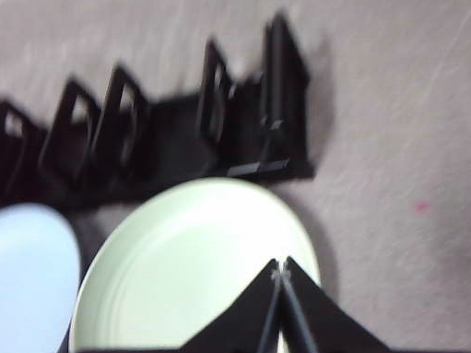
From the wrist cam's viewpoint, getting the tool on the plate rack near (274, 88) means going up.
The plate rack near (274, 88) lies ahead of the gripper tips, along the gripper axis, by 193 mm.
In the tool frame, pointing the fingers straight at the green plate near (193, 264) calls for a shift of 74 mm left and 112 mm down.
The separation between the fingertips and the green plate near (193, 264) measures 230 mm.
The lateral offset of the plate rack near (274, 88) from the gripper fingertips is 5 mm left.
